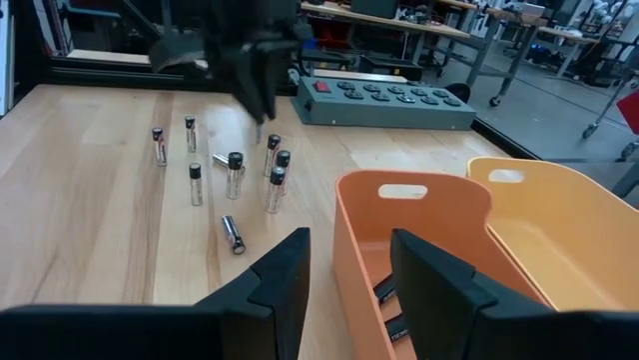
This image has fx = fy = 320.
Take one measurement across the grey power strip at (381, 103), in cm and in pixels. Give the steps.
True size ~ 32.6 cm
Edge pixels: (292, 99), (469, 107)
Size in the image = sqrt((469 - 292)**2 + (107 - 99)**2) = 177 px
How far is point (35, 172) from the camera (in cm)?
31.3
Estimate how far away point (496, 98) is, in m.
3.53
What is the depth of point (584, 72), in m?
4.75
